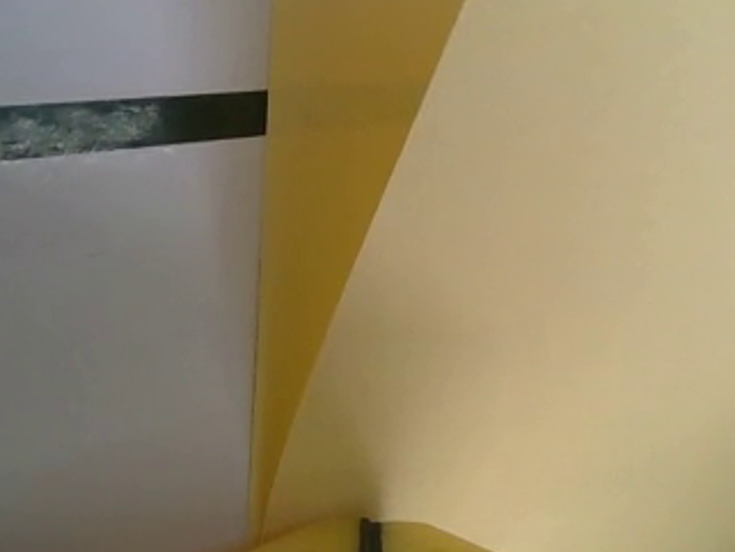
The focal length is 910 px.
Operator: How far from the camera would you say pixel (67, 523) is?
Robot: That's 7.5 cm.
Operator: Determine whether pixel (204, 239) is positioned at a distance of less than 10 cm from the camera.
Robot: yes
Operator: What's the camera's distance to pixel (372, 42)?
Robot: Close to 8.6 cm.
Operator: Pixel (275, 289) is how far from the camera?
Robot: 8.4 cm, roughly.
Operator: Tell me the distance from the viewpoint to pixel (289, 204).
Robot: 8.4 cm.
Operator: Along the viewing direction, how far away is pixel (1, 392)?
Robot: Estimated at 7.0 cm.
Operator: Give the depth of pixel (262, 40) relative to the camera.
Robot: Estimated at 7.9 cm.
